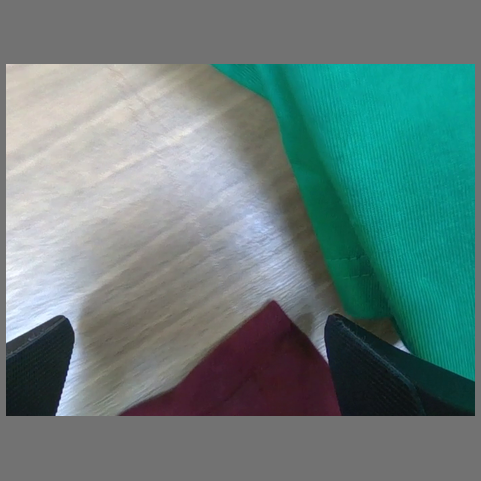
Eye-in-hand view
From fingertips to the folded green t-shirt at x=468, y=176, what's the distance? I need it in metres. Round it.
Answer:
Right now, the folded green t-shirt at x=468, y=176 is 0.09 m from the gripper tips.
